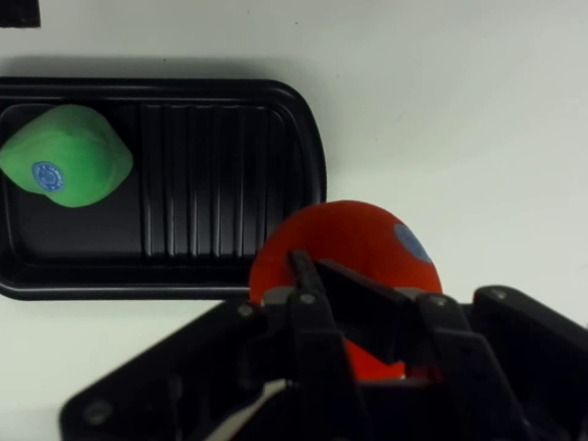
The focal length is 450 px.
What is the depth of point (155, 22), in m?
0.310
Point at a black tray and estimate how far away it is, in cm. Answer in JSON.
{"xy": [201, 184], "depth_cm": 33.1}
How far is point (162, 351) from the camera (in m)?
0.103
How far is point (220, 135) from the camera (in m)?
0.321
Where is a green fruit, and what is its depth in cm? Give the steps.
Position in the image: (66, 152)
Opposite edges: (32, 120), (101, 200)
Span in the image = sqrt((101 - 32)^2 + (200 - 120)^2) = 106 px
Real span: about 6.4 cm
Distance from the camera = focal length * real span / span in the image = 450 * 6.4 / 106 = 27.2 cm
